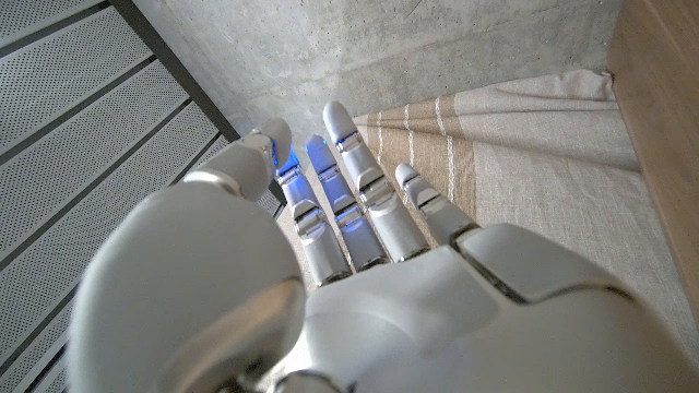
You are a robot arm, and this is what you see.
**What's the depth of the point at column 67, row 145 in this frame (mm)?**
897 mm

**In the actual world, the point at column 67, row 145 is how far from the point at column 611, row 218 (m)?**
1.569 m

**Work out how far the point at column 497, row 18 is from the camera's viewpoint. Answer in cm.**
65.0 cm

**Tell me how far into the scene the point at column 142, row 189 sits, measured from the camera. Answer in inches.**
42.8 in

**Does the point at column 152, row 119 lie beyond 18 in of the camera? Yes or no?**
yes

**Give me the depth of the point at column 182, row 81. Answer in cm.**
120.5 cm

